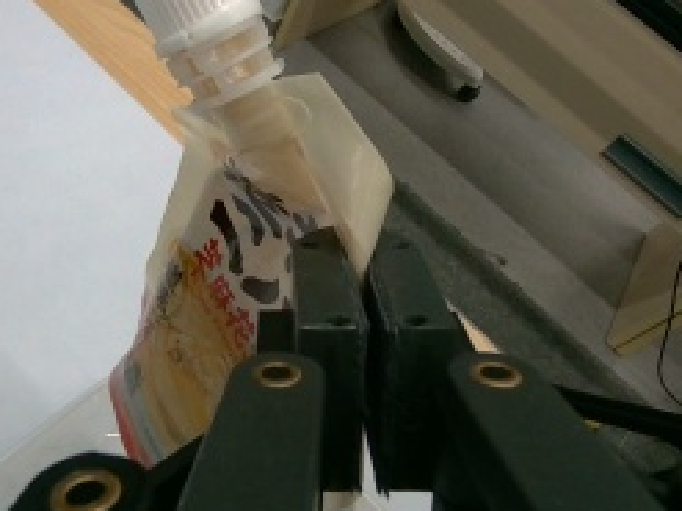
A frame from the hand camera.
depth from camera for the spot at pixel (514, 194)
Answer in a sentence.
The camera's distance to the spot at pixel (514, 194) comes out to 1.69 m.
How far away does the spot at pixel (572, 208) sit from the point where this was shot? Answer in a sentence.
The distance from the camera to the spot at pixel (572, 208) is 1.79 m.
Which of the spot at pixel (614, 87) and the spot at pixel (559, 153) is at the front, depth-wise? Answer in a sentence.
Weighing the spot at pixel (614, 87) against the spot at pixel (559, 153) for camera distance, the nearer is the spot at pixel (614, 87).
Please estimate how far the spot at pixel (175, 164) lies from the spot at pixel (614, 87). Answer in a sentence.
The spot at pixel (175, 164) and the spot at pixel (614, 87) are 1.09 m apart.
